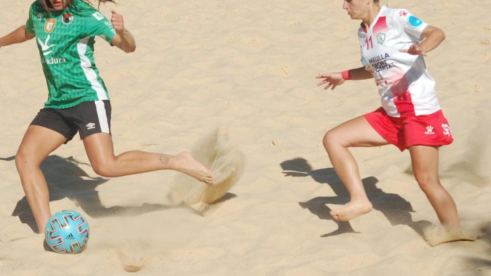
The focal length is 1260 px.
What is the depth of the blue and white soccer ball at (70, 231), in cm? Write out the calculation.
Edges: (44, 231), (89, 231)
Real size ≈ 27.3 cm
Size in pixels = 89 - 44 = 45 px
Depth = focal length × real size / size in pixels = 1260 × 27.3 / 45 = 764.4 cm
